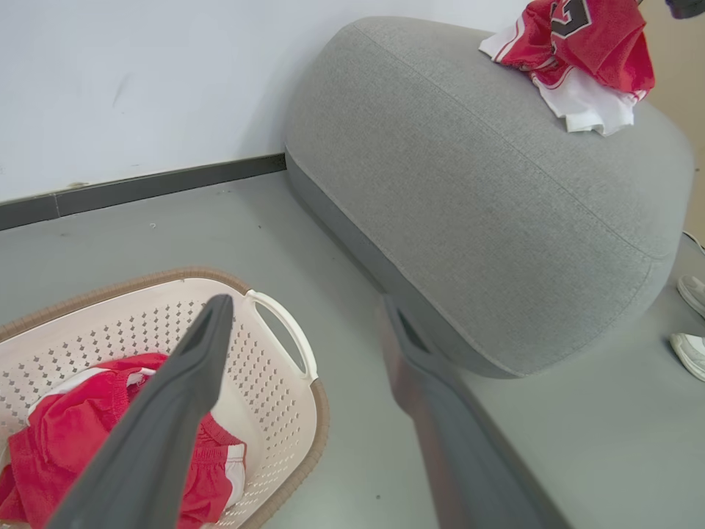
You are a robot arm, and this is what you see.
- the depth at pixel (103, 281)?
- Roughly 45.5 cm from the viewpoint.
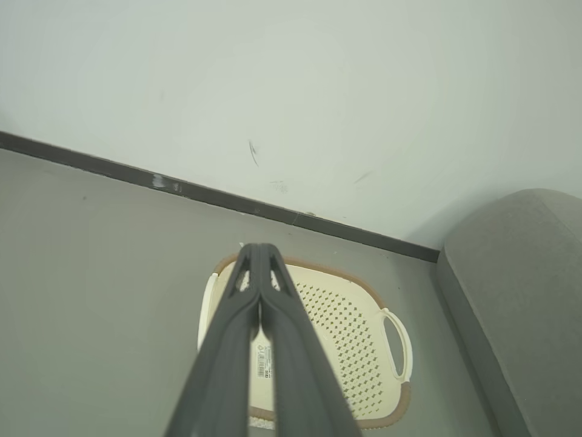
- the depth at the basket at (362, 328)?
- Roughly 51.6 cm from the viewpoint.
